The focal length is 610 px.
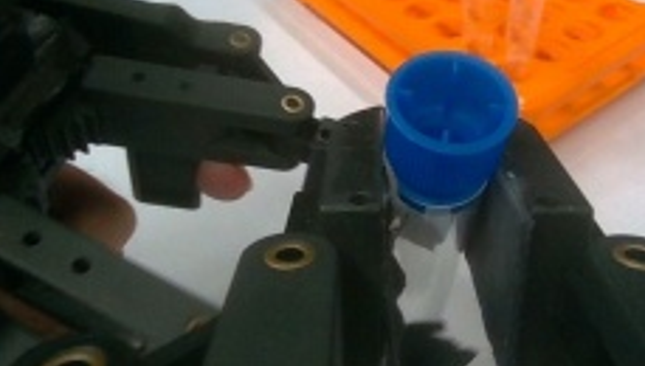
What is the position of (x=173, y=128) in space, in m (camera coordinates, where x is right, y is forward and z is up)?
(-0.032, 0.134, 0.012)

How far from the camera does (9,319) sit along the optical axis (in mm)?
104

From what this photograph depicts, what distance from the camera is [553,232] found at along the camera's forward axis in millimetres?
74

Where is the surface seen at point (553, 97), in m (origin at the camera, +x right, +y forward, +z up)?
(0.100, 0.255, 0.037)

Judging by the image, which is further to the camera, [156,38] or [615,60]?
[615,60]

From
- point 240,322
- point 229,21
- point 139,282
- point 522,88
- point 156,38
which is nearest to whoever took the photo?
point 240,322

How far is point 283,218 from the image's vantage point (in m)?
0.295

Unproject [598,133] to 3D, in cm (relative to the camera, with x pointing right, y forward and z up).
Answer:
(13.8, 29.4, 2.4)

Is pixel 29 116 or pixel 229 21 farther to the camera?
pixel 229 21

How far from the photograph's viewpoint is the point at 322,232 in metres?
0.077

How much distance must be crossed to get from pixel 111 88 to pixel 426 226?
0.073 meters

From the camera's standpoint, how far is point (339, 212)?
76 mm

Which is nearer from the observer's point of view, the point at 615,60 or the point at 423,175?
the point at 423,175

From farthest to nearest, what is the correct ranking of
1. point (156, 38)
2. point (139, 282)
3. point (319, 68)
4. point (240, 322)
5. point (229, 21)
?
point (229, 21)
point (319, 68)
point (156, 38)
point (139, 282)
point (240, 322)

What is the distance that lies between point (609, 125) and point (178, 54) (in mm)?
234

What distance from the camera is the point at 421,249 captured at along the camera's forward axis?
0.094 metres

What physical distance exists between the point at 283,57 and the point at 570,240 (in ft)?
1.044

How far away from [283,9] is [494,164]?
1.161ft

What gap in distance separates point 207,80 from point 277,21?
284mm

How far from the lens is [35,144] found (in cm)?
12.1

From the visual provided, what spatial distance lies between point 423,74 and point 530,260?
2.9 cm

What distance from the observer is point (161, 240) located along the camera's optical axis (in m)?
0.299

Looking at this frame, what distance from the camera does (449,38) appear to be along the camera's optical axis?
0.293 metres
